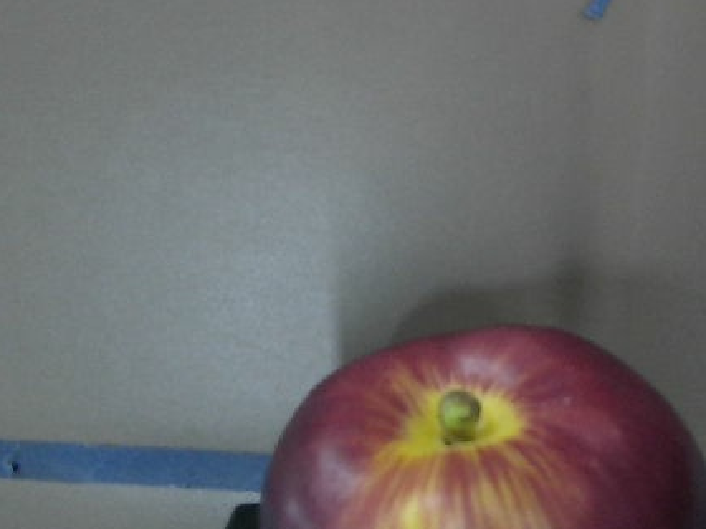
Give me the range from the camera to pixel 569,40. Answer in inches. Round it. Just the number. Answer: 6
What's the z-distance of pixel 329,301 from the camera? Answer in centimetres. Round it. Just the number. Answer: 17
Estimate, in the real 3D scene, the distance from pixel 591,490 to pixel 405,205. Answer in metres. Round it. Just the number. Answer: 0.07
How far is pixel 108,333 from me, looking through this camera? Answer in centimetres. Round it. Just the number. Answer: 18
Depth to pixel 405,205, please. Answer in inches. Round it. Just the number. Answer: 6
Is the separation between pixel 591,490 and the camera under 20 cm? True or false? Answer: true
